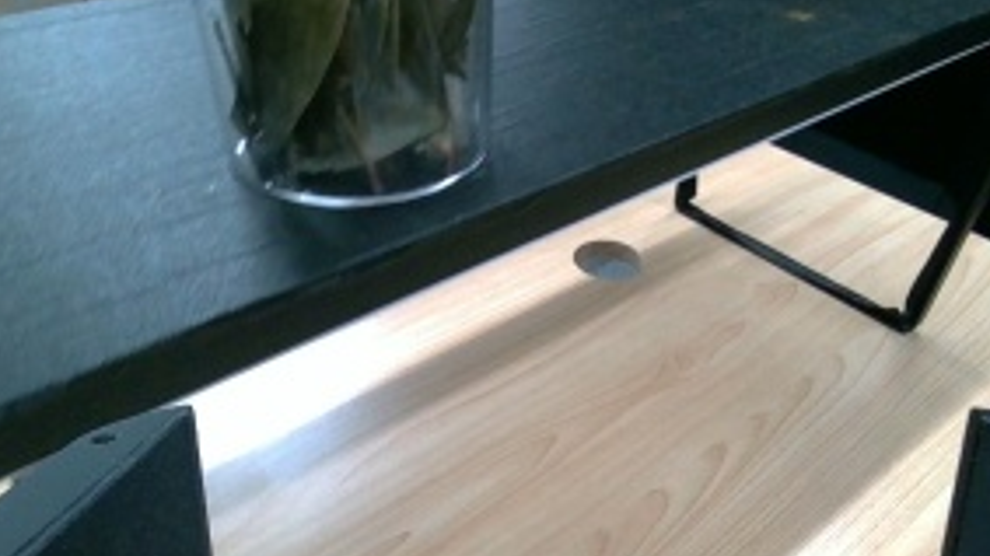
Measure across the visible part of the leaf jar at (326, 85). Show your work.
Actual size ≈ 5.4 cm
Edge pixels: (236, 85), (488, 85)
Size in pixels = 488 - 236 = 252 px
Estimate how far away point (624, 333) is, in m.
0.472
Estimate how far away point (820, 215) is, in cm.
58.0
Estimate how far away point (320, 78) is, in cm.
14.8
